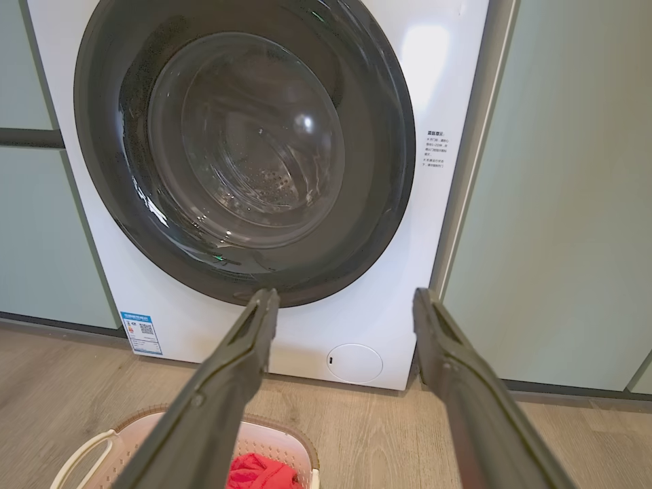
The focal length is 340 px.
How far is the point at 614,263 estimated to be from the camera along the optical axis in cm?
52.1

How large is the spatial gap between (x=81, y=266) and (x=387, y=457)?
68.9cm

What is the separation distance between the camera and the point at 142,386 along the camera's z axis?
2.365ft

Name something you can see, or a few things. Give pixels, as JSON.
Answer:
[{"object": "basket", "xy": [105, 451]}]

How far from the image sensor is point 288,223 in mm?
560

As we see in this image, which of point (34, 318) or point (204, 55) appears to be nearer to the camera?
point (204, 55)

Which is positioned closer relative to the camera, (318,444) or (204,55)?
(204,55)

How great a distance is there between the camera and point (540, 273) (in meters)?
0.545

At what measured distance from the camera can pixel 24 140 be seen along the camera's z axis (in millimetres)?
557

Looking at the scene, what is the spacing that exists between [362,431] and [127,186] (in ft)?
1.978

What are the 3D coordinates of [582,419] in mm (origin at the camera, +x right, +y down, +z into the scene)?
(539, 369, 667)

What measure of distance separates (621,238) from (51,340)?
1215 millimetres

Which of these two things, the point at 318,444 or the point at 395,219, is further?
the point at 318,444

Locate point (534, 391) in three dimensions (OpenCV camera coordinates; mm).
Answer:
(438, 309, 679)

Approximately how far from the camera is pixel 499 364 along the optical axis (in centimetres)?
64.7

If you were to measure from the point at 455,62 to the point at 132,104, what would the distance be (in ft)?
1.480

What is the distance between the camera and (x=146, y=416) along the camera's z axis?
49.5 cm

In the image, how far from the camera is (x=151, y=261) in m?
0.626
